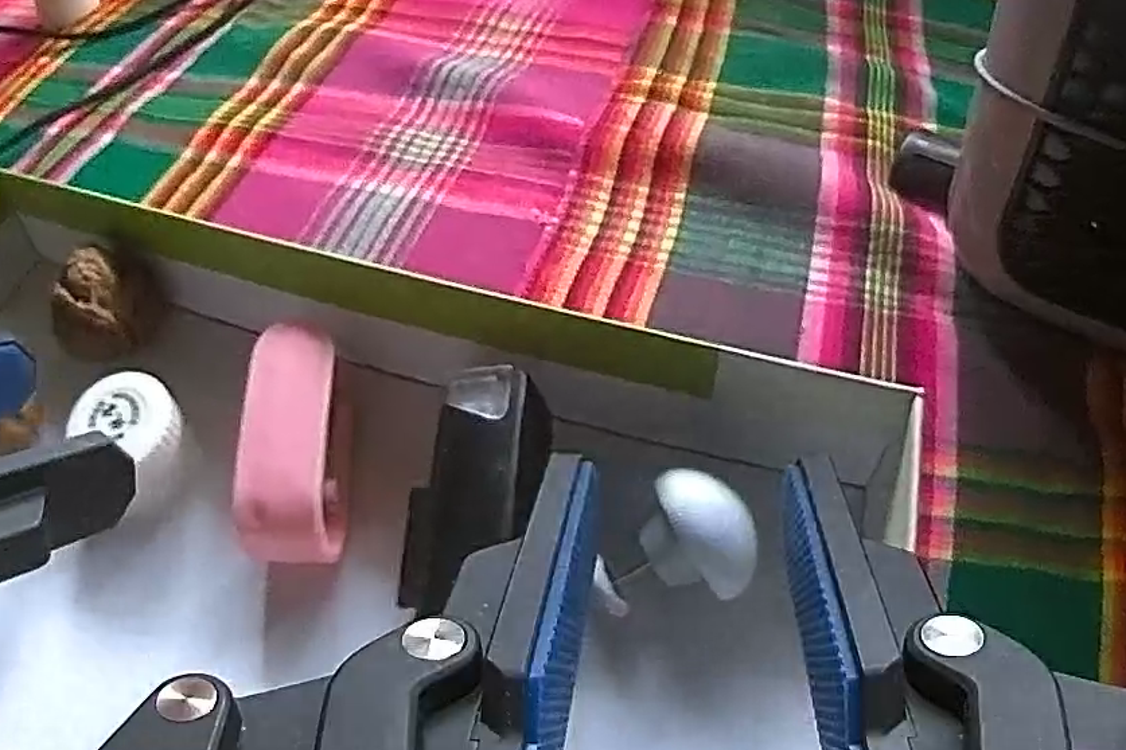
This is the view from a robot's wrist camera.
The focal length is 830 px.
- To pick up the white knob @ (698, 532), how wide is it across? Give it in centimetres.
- Around 1.9 cm, I'd say.
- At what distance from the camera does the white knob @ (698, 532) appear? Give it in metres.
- Roughly 0.135 m.
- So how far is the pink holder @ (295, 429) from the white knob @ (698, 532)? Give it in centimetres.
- Looks like 7.7 cm.
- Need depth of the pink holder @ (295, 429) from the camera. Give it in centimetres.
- About 14.1 cm.
